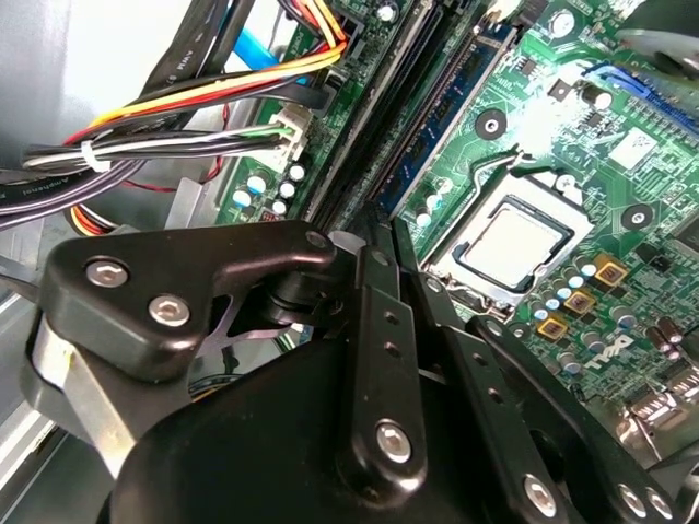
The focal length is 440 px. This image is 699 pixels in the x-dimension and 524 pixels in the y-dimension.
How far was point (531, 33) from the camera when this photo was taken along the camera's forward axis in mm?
146

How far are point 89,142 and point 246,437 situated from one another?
0.10 m

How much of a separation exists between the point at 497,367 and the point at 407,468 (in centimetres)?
4.4

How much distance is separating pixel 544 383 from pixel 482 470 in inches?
1.83

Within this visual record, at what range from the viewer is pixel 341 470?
6.4 centimetres

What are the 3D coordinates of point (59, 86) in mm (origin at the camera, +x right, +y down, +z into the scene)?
(-127, -77, 186)

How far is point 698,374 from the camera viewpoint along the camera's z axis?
8.35 inches

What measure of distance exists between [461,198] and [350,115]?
5.7 centimetres

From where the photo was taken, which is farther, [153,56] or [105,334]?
[153,56]

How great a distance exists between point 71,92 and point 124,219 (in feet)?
0.20

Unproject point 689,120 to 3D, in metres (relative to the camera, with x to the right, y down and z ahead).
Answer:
(0.115, -0.048, 0.145)

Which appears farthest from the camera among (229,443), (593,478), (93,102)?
(93,102)

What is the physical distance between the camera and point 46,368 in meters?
0.08

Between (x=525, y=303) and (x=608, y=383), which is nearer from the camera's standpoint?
(x=525, y=303)

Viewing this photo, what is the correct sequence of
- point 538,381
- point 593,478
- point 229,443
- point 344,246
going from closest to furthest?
point 229,443, point 593,478, point 538,381, point 344,246

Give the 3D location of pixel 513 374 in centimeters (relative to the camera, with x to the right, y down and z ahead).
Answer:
(4.3, 3.0, 11.3)

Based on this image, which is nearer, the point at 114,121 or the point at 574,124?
the point at 114,121

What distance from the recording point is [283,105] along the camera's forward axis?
6.38 inches

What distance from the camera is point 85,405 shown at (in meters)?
0.07

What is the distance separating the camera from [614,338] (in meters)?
0.21

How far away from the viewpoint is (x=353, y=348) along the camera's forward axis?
0.09 m

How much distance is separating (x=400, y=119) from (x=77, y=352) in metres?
0.13

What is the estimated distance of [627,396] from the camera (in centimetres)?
23.2
